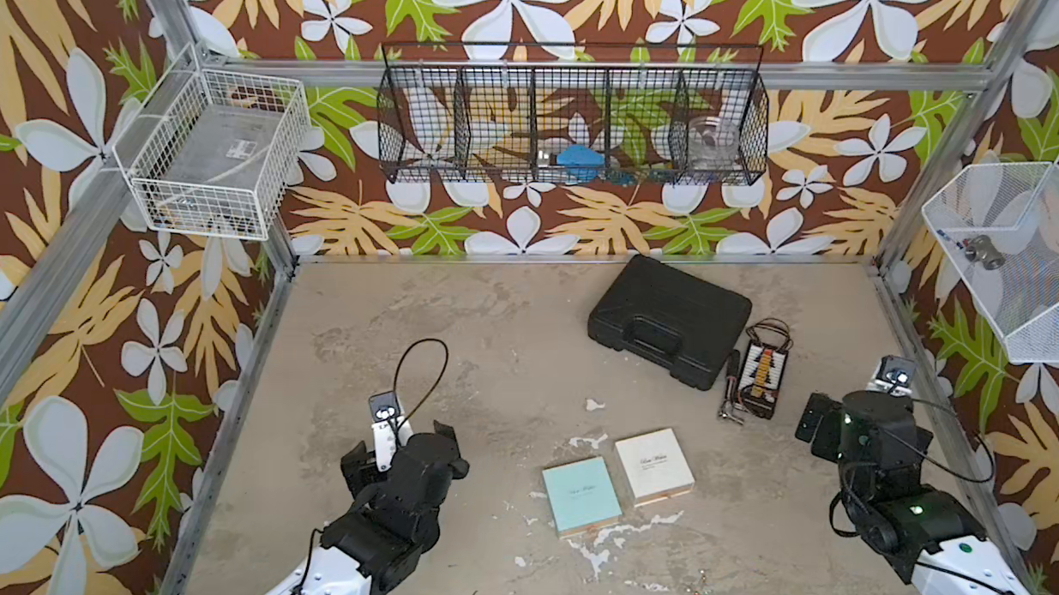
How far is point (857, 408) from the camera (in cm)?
62.8
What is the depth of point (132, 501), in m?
0.82
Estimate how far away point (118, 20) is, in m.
0.81
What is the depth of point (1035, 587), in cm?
89.3
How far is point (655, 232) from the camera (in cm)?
123.0
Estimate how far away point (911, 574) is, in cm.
56.8
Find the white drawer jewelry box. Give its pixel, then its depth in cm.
(654, 464), 92.4 cm
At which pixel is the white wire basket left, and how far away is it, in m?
(212, 155), 0.863 m
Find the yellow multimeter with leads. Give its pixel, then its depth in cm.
(764, 364), 106.0 cm
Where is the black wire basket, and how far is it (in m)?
(480, 115), 1.001 m
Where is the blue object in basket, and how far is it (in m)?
(580, 162), 0.956 m
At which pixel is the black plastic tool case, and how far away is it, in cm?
(688, 325), 106.4 cm
